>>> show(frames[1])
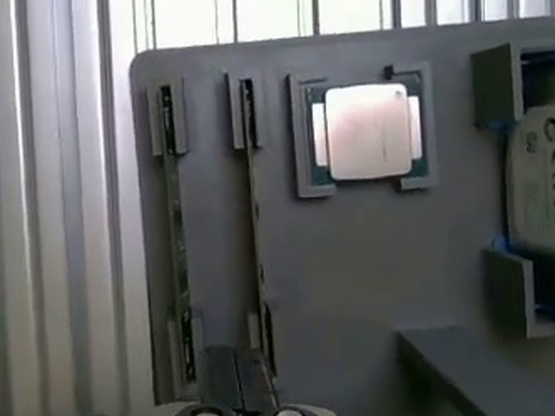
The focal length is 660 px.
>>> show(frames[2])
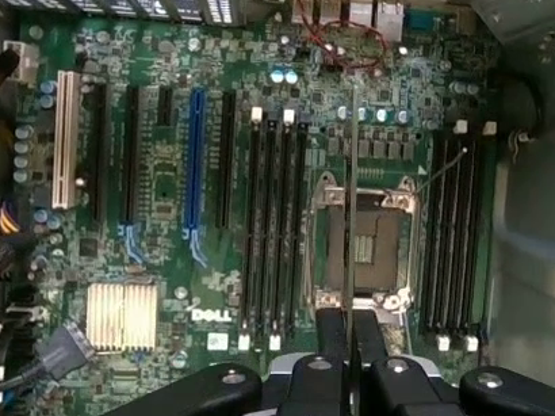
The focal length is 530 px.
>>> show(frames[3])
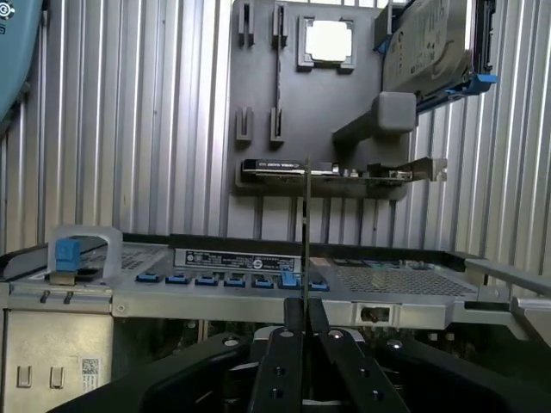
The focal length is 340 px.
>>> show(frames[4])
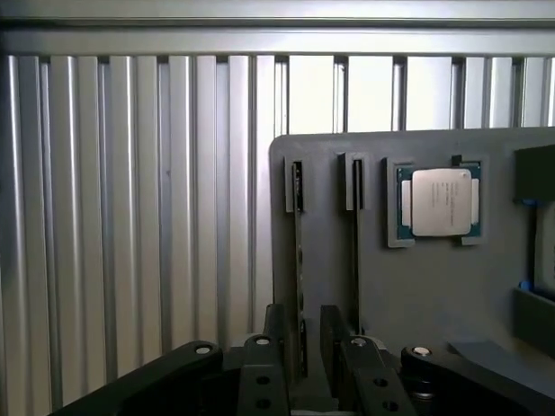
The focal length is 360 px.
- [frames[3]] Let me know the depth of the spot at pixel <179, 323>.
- about 0.319 meters
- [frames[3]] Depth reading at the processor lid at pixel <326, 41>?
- about 0.363 meters
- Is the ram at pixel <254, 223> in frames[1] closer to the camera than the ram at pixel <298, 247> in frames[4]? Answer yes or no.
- no
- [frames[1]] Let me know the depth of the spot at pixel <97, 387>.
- about 0.324 meters
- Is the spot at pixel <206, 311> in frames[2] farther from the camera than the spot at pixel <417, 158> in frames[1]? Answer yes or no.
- yes
